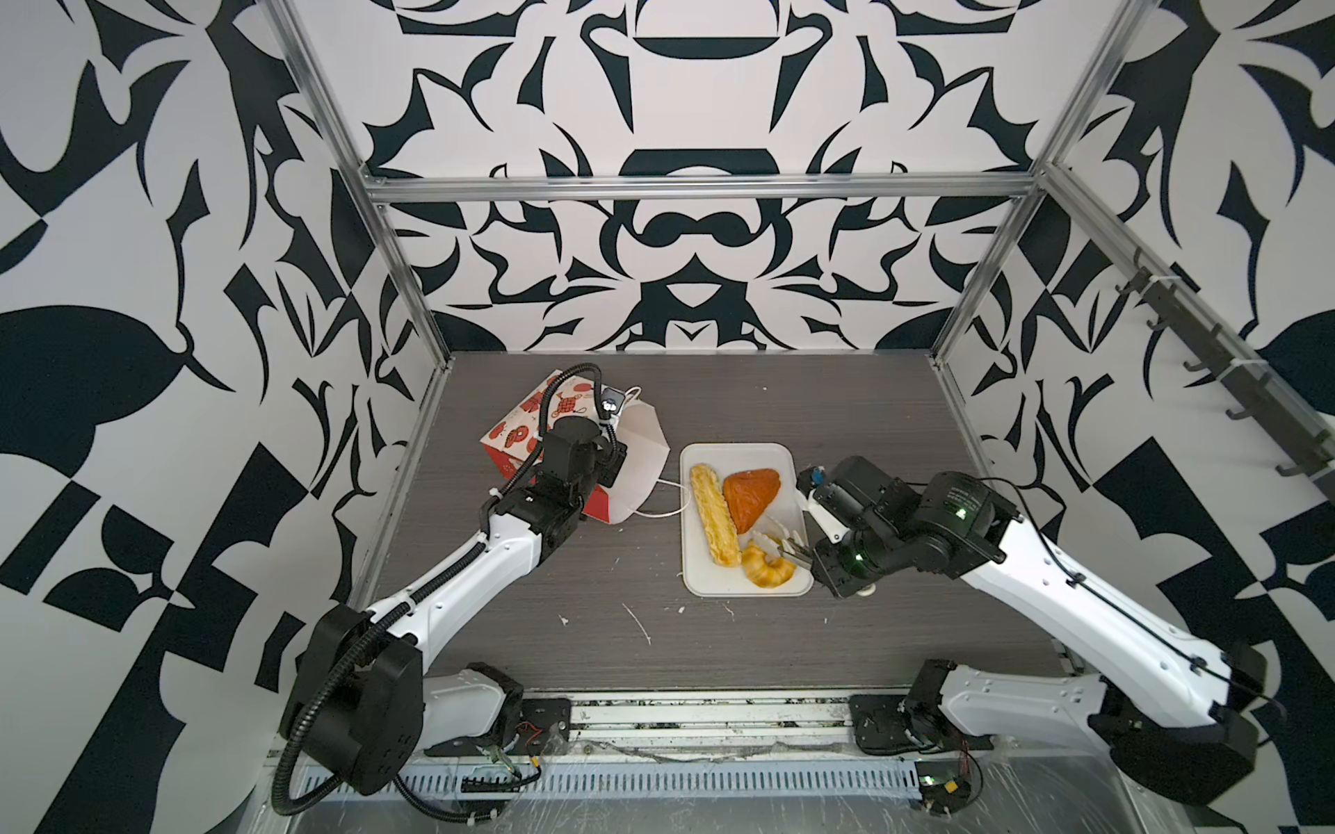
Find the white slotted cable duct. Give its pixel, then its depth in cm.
(416, 782), 71.1 cm
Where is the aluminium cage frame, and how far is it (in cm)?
(382, 190), 94.7 cm
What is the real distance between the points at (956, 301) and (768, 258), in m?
0.439
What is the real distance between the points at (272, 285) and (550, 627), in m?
0.656
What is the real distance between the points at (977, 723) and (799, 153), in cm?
88.4
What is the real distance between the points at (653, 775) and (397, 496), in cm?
69.8
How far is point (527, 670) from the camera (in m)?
0.810
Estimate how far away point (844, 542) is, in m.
0.596
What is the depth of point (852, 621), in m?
0.860
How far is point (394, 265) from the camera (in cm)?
105.6
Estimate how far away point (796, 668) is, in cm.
80.8
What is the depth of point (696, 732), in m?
0.751
